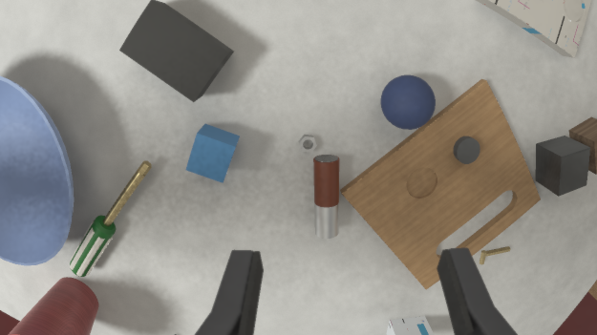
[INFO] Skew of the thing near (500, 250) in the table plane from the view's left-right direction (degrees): 5°
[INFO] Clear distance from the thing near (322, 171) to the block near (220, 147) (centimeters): 6 cm
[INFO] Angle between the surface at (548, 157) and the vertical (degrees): 0°
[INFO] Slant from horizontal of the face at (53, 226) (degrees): 46°
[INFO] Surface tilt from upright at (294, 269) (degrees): 90°
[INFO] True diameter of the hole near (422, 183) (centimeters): 3 cm
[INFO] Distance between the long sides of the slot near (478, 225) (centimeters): 3 cm
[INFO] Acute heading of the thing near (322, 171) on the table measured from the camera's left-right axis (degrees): 88°
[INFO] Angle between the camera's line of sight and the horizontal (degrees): 69°
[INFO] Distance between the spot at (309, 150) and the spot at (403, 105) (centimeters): 8 cm
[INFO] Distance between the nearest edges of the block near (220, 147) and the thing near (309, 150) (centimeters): 5 cm
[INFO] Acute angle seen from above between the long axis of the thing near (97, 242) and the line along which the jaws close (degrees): 44°
